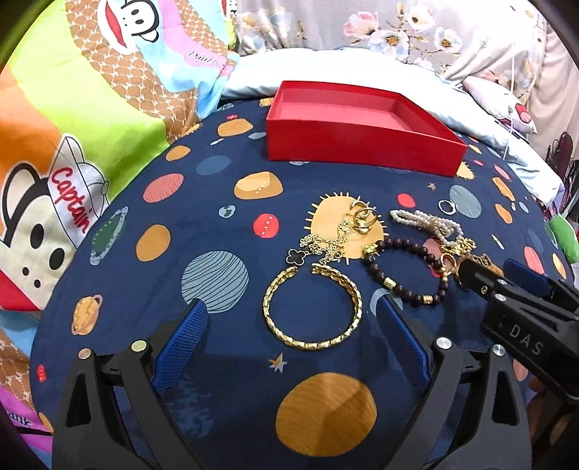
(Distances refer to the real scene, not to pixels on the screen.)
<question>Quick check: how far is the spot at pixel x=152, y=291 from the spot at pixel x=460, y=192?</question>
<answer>Looks like 32.1 cm.</answer>
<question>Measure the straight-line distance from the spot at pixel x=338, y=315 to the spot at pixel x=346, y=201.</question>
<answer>Approximately 10.4 cm.</answer>
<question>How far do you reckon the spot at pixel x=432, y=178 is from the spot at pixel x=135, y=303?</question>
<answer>31.9 cm or so.</answer>
